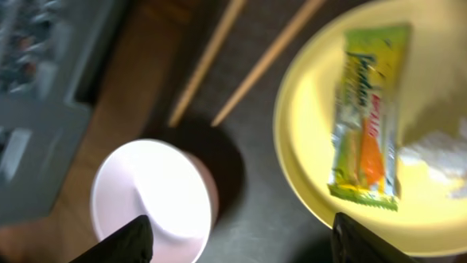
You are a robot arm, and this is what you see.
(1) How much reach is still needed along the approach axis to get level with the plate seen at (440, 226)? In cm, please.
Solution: Approx. 7.5 cm.
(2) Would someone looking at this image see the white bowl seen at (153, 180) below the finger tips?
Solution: No.
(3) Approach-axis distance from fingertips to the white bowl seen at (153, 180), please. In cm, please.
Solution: Approx. 15.0 cm.
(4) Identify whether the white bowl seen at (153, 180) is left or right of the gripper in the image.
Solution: Left.
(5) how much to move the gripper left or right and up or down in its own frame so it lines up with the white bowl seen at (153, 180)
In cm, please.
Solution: 8.5 cm left, 7.3 cm down.
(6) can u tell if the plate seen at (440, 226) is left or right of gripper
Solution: Right.
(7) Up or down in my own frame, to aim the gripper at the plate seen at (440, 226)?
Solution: Down.
